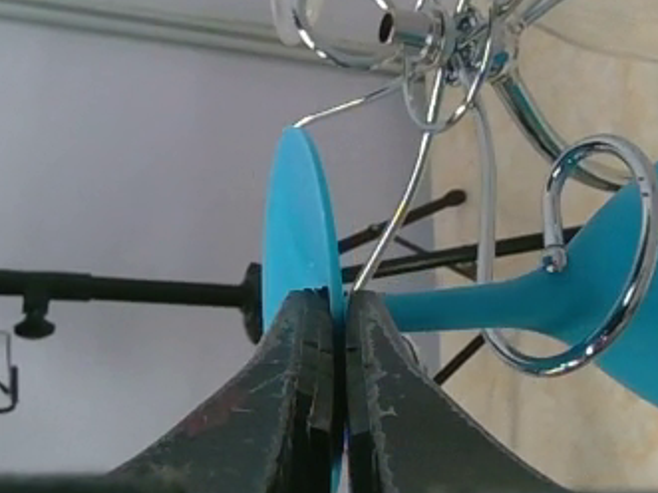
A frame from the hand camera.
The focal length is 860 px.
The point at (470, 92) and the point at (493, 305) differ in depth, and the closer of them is the point at (493, 305).
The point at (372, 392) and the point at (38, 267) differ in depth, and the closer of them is the point at (372, 392).
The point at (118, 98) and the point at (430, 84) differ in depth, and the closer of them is the point at (430, 84).
